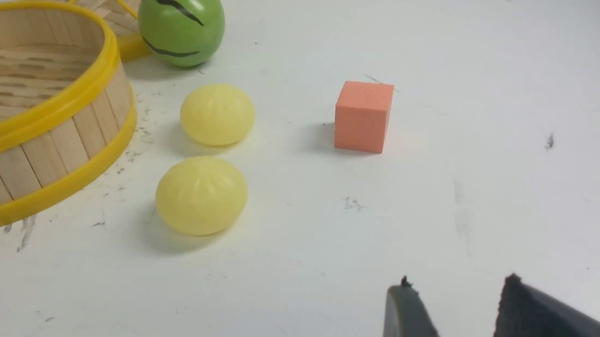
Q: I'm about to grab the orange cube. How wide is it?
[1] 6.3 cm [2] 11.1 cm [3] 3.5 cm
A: 3
